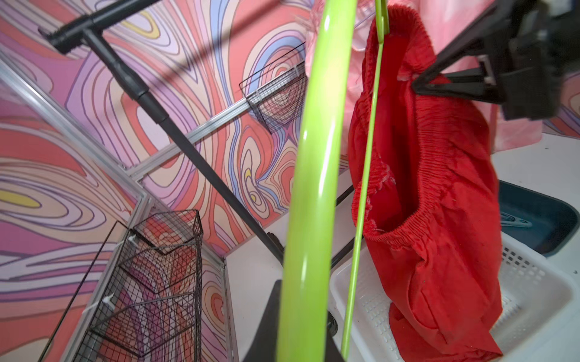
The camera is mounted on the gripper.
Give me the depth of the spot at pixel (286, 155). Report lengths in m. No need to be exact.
0.84

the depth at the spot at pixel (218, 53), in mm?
619

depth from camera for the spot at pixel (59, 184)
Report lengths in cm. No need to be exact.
44

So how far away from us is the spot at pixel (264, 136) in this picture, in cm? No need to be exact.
77

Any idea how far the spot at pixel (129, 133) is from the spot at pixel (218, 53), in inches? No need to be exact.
14

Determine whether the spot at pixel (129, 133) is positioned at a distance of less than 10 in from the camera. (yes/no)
no

